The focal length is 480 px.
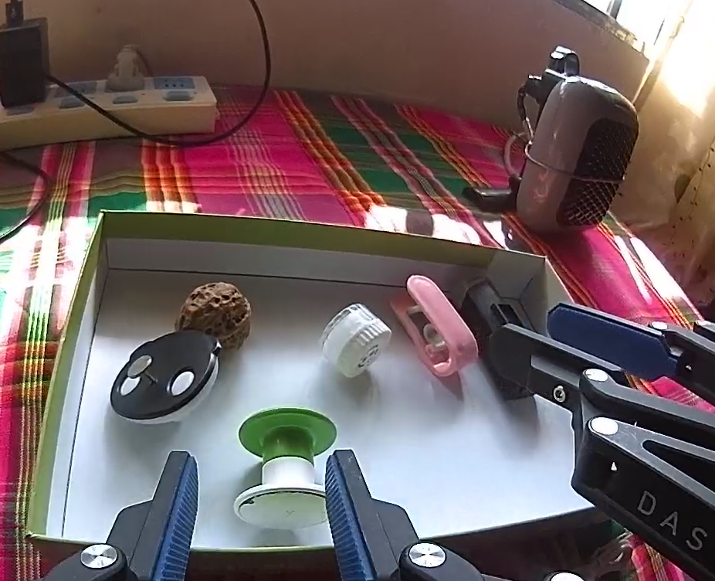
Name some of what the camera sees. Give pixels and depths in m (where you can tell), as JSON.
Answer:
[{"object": "green-and-white spool", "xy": [287, 464], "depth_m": 0.139}, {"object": "pink clip", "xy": [438, 325], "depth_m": 0.212}, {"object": "brown walnut", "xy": [215, 311], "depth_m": 0.174}, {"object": "black-and-white round gadget", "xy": [167, 379], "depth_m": 0.150}, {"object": "white cap", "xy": [357, 341], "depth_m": 0.189}, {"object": "black block", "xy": [496, 321]}]

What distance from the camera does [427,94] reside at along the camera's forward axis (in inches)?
21.01

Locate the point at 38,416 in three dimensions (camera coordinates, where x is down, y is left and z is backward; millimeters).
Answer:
(46, 119, -146)

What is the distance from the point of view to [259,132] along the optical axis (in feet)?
1.216

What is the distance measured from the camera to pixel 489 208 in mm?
380

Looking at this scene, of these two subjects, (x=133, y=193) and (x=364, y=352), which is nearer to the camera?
(x=364, y=352)

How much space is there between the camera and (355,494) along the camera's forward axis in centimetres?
9.6

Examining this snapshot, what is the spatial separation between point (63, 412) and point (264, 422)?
2.68 inches

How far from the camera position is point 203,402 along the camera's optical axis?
174 millimetres

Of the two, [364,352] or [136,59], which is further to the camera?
[136,59]

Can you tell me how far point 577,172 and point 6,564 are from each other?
0.401 metres

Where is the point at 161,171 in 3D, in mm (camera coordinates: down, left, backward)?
(-81, 125, -287)

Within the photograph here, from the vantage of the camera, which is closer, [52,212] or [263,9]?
[52,212]

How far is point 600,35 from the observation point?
1.817ft

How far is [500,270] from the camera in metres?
0.266

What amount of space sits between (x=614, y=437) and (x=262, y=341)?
5.91 inches

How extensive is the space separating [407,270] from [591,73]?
571 mm

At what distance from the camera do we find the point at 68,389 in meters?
0.137
